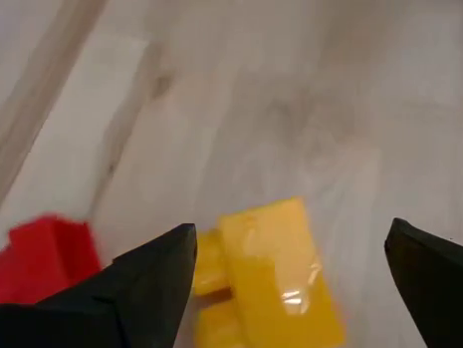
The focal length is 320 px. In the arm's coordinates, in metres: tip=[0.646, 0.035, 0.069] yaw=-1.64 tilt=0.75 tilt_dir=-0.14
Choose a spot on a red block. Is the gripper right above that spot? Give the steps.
Red block: pixel (47, 259)
Going straight down, the gripper lands at: (280, 251)
Error right in the picture ≈ -0.096 m
Error up in the picture ≈ -0.006 m
Picture right, in the arm's axes = (cos(yaw), sin(yaw)) = (cos(-1.64), sin(-1.64)) = (-0.069, -0.998)
Picture up, in the arm's axes = (-sin(yaw), cos(yaw)) = (0.998, -0.069)
Move = error right × picture right + error up × picture up = -0.096 × (-0.069, -0.998) + (-0.006) × (0.998, -0.069) = (0.001, 0.096) m
Goal = tip + move = (0.646, 0.035) + (0.001, 0.096) = (0.647, 0.131) m
Distance to move = √(0.001² + 0.096²) = 0.096 m
Lined up (within 0.02 m)? 0.096 ≥ 0.02, so no
